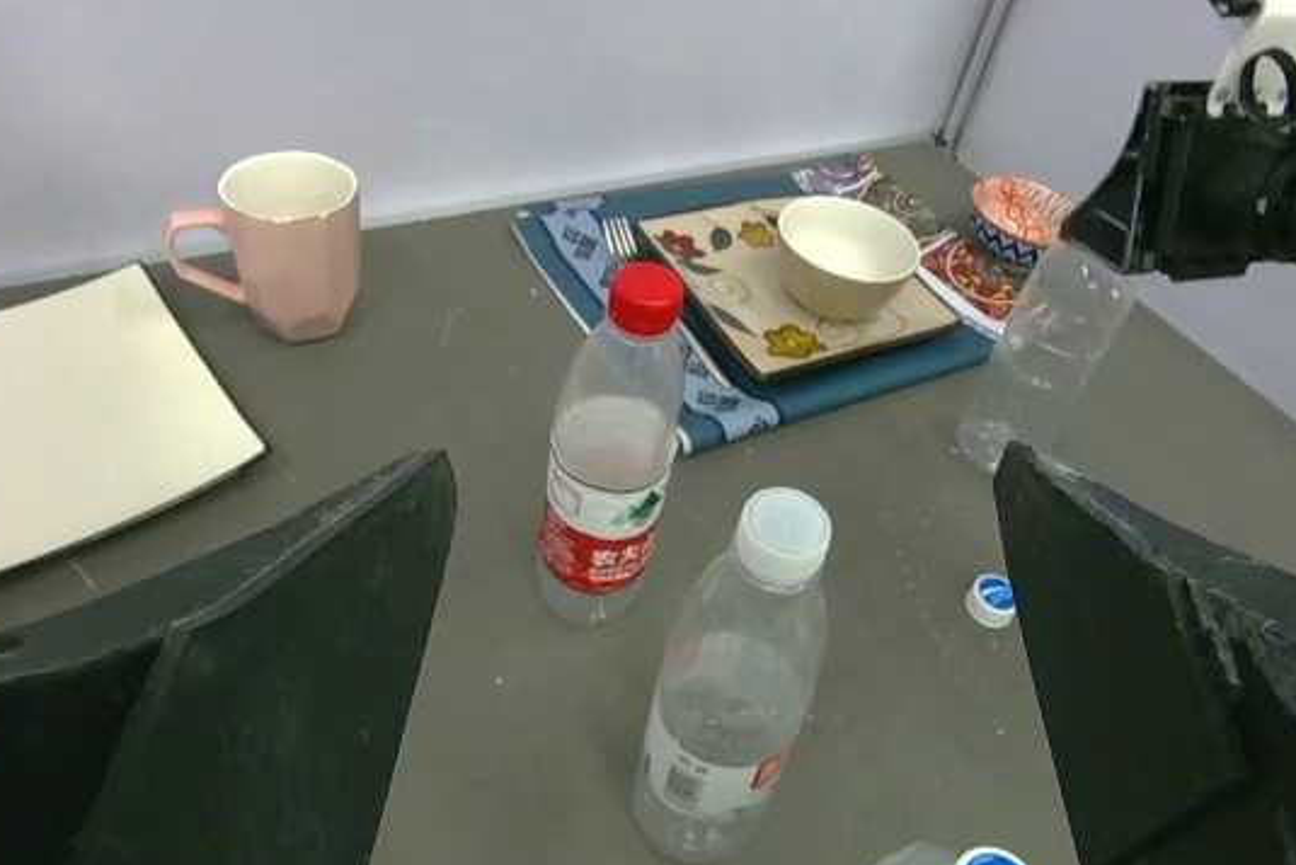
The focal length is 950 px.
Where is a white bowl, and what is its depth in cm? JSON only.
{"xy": [851, 255], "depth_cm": 79.2}
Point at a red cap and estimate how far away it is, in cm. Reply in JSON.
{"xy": [645, 291], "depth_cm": 40.3}
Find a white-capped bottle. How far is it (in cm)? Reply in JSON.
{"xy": [747, 636], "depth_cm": 34.4}
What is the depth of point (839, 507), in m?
0.639
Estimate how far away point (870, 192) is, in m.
0.960
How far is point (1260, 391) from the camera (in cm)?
88.0
